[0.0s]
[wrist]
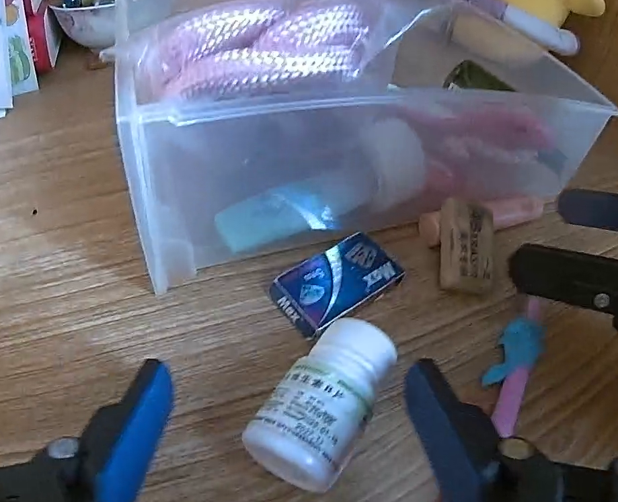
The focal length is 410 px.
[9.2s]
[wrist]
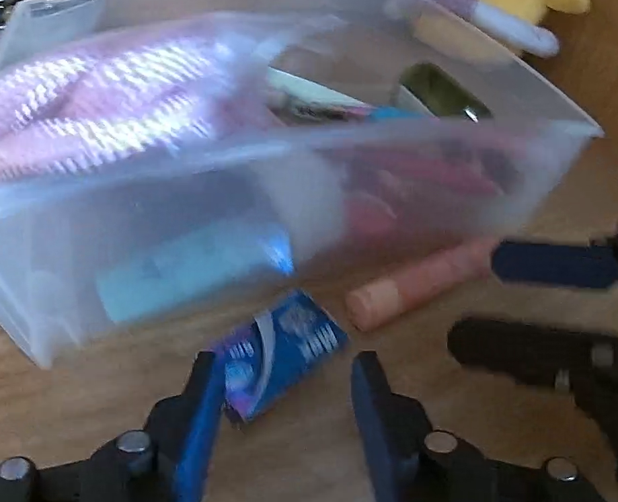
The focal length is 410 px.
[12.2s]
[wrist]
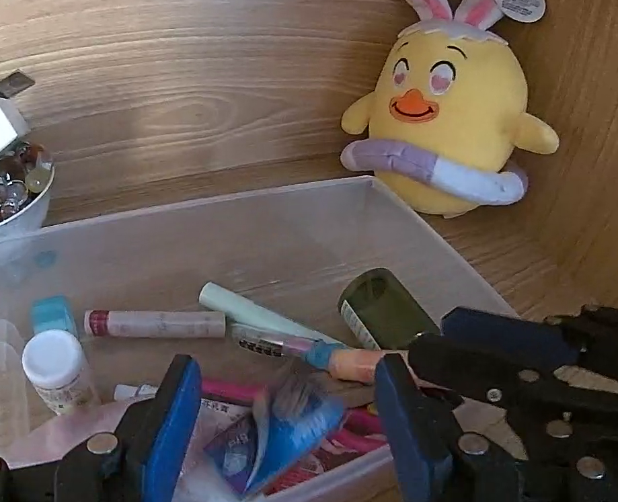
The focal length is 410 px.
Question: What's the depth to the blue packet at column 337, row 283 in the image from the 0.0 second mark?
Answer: From the lens, the blue packet at column 337, row 283 in the image from the 0.0 second mark is about 15.8 cm away.

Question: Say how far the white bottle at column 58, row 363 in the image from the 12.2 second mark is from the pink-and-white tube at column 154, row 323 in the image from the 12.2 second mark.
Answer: Measured point to point, the white bottle at column 58, row 363 in the image from the 12.2 second mark and the pink-and-white tube at column 154, row 323 in the image from the 12.2 second mark are 7.3 cm apart.

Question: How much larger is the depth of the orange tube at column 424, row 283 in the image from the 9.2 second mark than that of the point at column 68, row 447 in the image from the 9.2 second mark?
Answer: Behind the point at column 68, row 447 in the image from the 9.2 second mark, at a greater camera distance, sits the orange tube at column 424, row 283 in the image from the 9.2 second mark, by 5.2 cm.

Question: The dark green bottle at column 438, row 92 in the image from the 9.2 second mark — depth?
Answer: From where the picture was taken, the dark green bottle at column 438, row 92 in the image from the 9.2 second mark is about 21.5 cm away.

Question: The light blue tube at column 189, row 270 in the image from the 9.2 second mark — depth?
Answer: The distance between the lens and the light blue tube at column 189, row 270 in the image from the 9.2 second mark is 12.3 cm.

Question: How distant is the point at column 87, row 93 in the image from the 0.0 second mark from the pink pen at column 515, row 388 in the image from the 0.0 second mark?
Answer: Straight-line distance, the pink pen at column 515, row 388 in the image from the 0.0 second mark to the point at column 87, row 93 in the image from the 0.0 second mark: 29.5 cm.

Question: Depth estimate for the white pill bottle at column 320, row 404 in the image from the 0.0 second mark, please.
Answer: The distance between the lens and the white pill bottle at column 320, row 404 in the image from the 0.0 second mark is 10.3 cm.

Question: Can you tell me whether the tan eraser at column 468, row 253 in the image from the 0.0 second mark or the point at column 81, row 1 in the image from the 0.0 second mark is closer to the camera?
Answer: Measured from the camera, the closer of the tan eraser at column 468, row 253 in the image from the 0.0 second mark and the point at column 81, row 1 in the image from the 0.0 second mark is the tan eraser at column 468, row 253 in the image from the 0.0 second mark.

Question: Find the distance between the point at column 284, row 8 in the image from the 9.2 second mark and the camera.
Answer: From the look of it, the point at column 284, row 8 in the image from the 9.2 second mark is 21.2 cm from the camera.

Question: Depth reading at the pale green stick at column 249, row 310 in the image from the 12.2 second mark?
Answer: The range from the camera to the pale green stick at column 249, row 310 in the image from the 12.2 second mark is 23.4 cm.

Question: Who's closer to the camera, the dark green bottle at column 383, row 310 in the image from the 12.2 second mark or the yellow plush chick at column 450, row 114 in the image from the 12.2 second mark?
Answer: Comparing how far the dark green bottle at column 383, row 310 in the image from the 12.2 second mark and the yellow plush chick at column 450, row 114 in the image from the 12.2 second mark are from the camera, the nearer is the dark green bottle.

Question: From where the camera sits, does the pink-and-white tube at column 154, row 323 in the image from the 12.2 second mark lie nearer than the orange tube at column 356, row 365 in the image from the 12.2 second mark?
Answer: No

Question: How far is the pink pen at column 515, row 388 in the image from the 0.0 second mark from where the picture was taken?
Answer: Measured from the camera, the pink pen at column 515, row 388 in the image from the 0.0 second mark is 13.5 cm away.

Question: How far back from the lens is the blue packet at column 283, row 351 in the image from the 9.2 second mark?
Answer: Measured from the camera, the blue packet at column 283, row 351 in the image from the 9.2 second mark is 12.6 cm away.

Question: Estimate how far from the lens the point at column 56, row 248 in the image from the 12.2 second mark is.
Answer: The distance from the camera to the point at column 56, row 248 in the image from the 12.2 second mark is 18.2 cm.

